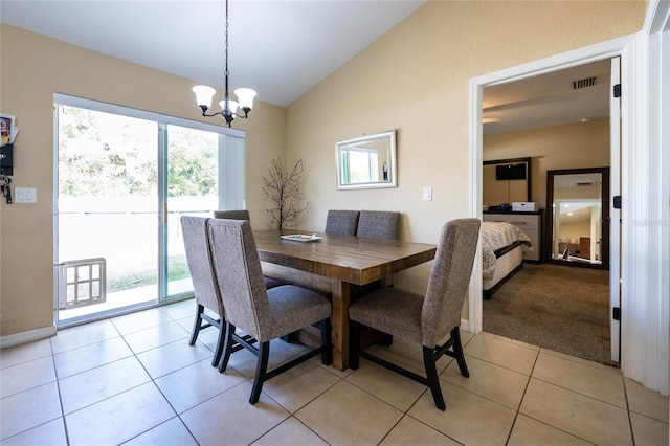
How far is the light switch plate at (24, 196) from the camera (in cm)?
228.9
